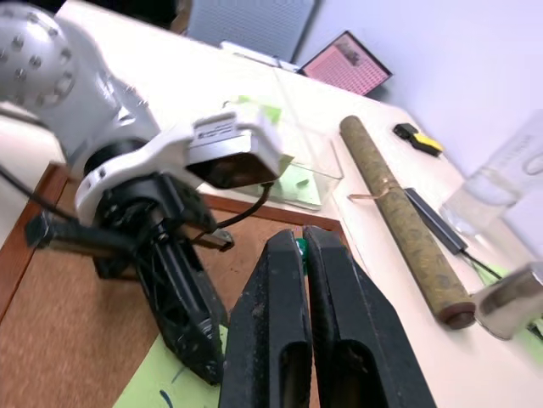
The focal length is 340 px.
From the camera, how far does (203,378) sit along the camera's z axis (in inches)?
5.60

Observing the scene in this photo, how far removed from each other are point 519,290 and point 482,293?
0.042m

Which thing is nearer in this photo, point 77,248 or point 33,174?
point 77,248

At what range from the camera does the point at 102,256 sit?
15.9 cm

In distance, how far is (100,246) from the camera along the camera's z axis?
15.1cm

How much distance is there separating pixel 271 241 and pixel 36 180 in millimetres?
267

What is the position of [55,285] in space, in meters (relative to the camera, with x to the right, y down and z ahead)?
(-0.135, 0.050, 0.209)

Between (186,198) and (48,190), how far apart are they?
6.19 inches

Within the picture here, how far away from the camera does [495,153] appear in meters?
0.466

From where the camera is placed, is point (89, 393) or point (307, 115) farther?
point (307, 115)

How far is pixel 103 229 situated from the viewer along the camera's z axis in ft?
0.509

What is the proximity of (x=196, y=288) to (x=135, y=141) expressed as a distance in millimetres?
99

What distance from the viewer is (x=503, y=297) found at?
35.6cm

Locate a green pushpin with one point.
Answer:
(300,248)

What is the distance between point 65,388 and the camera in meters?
0.173

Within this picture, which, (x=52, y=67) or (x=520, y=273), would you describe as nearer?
(x=52, y=67)

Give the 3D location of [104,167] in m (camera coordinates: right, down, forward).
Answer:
(-0.084, -0.019, 0.170)

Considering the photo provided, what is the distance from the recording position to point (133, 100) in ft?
0.697
